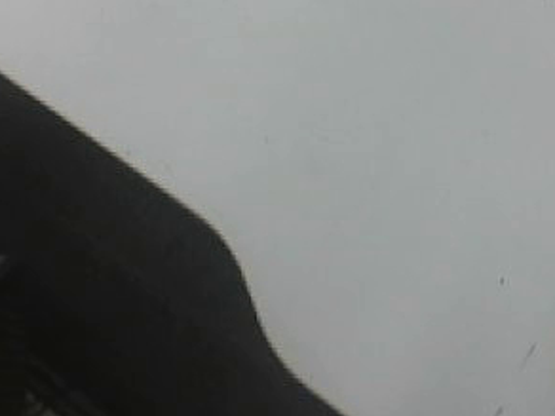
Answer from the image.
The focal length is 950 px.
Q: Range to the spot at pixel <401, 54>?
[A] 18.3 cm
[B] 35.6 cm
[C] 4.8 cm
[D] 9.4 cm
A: B
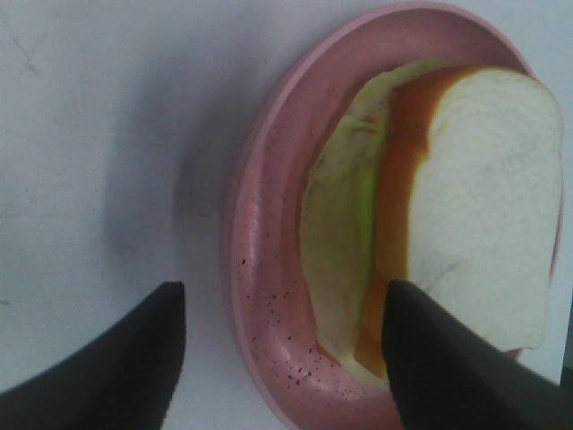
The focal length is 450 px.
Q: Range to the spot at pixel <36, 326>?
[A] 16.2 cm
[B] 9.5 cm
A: A
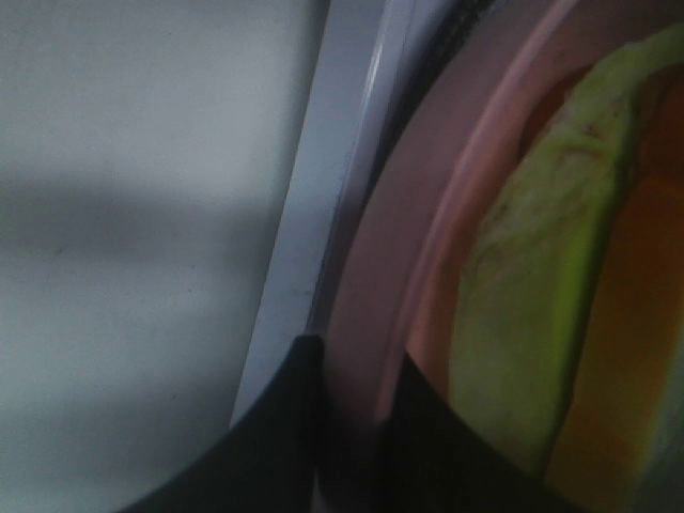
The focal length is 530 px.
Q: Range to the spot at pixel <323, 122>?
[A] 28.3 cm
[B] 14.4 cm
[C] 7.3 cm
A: B
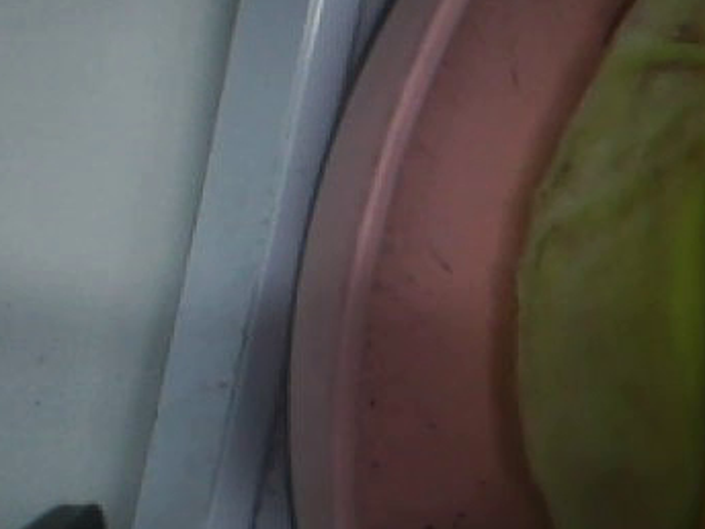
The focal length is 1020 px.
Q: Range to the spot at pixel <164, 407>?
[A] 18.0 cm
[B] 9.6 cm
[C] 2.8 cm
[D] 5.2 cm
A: A
